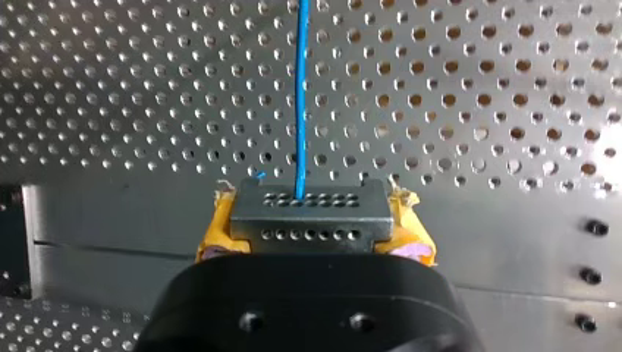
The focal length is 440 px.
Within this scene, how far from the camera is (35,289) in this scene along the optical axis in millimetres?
370

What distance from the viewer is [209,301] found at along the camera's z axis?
79mm

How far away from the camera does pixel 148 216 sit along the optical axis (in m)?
0.34

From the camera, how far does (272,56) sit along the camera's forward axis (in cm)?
30.6

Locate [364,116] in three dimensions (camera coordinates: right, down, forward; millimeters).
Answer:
(35, -49, 300)

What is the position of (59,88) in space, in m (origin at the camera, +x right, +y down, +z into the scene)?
(-0.196, -0.077, 0.344)

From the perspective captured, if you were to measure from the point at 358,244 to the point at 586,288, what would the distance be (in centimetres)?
24.0

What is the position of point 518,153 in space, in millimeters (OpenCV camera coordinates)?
(129, -22, 278)

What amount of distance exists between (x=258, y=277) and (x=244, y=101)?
24.6cm

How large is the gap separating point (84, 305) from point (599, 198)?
39.0 cm

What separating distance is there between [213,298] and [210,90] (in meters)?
0.26

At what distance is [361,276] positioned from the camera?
0.08 meters

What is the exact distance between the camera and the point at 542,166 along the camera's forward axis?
279 mm

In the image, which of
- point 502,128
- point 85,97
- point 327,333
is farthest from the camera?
point 85,97

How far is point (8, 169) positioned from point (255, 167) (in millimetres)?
212

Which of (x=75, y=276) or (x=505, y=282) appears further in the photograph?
(x=75, y=276)

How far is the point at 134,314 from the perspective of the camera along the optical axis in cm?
35.6

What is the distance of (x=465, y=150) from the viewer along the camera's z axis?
0.29 meters

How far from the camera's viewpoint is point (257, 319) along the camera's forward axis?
0.08 m

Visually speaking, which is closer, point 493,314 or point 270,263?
point 270,263

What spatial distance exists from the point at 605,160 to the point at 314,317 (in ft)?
0.87

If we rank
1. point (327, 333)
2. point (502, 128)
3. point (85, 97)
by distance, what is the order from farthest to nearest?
point (85, 97) > point (502, 128) > point (327, 333)
